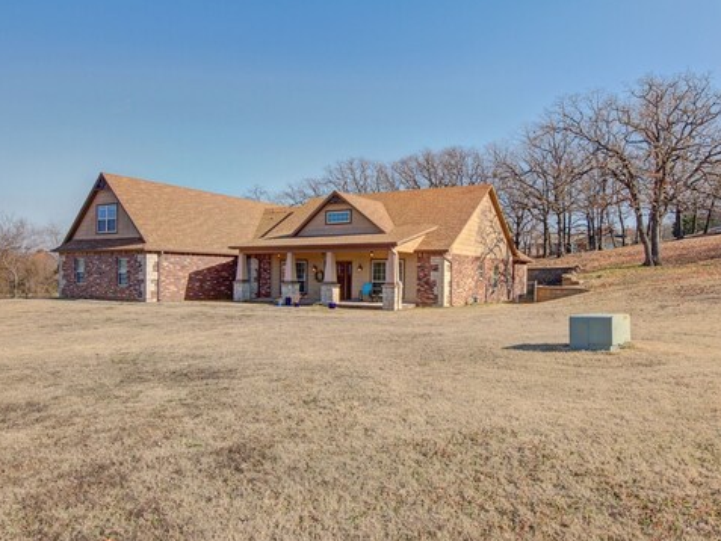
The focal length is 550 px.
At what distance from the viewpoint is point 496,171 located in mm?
49651

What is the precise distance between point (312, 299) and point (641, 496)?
22.5 metres

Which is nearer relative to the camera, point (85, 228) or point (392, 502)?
point (392, 502)

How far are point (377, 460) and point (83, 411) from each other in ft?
12.8

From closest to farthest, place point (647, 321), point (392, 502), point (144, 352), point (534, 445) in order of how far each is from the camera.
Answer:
point (392, 502), point (534, 445), point (144, 352), point (647, 321)

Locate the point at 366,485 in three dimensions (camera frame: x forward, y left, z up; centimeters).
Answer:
(441, -5, -174)

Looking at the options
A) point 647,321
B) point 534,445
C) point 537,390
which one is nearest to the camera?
point 534,445

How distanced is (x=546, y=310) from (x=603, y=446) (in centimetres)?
1417

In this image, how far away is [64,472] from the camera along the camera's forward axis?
479cm

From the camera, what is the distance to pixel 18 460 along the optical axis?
200 inches

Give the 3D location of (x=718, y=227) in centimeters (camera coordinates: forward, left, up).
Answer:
(5362, -3577, 429)

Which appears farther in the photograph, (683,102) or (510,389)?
(683,102)

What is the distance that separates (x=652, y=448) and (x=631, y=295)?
16.7m

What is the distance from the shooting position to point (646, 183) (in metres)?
28.3

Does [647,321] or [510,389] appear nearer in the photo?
[510,389]

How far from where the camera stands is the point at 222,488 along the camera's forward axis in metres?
4.43

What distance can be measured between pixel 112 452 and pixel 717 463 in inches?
214

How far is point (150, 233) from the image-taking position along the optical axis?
26.7 meters

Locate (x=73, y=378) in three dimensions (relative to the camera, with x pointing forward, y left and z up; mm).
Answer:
(8602, 4467, -1683)

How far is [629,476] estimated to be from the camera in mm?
4399

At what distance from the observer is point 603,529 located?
12.0 ft

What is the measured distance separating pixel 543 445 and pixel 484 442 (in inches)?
21.4

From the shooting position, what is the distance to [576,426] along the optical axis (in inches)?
220
